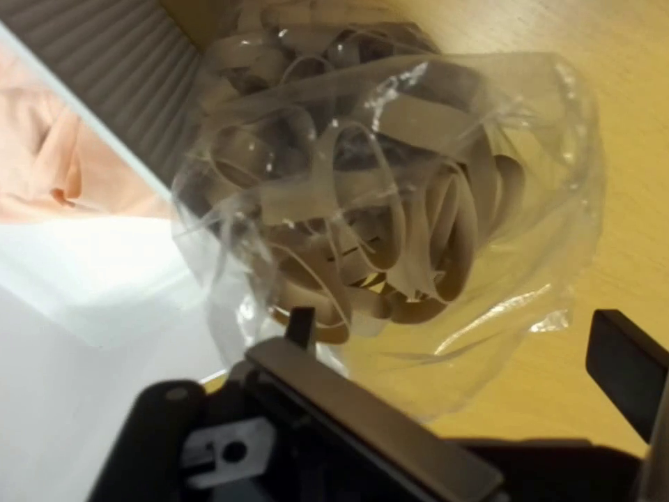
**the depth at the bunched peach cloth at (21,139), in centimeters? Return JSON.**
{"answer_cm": 31.3}

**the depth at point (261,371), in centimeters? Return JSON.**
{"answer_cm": 11.1}

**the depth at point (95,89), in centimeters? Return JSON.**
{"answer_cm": 20.3}

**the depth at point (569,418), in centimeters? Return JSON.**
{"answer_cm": 58.0}

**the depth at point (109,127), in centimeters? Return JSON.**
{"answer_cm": 19.8}

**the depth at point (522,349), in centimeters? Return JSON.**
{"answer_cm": 50.6}

